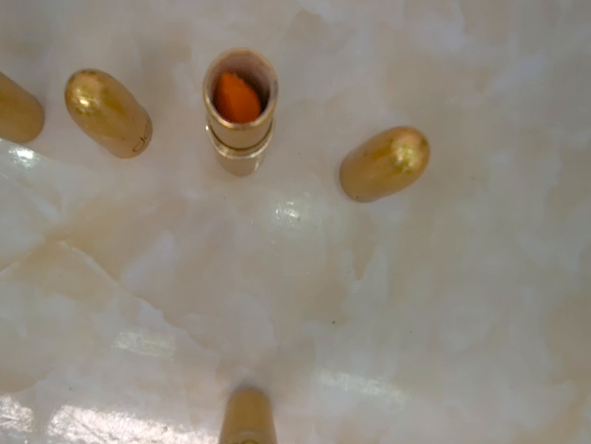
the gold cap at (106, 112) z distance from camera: 0.109 m
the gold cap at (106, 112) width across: 0.017 m
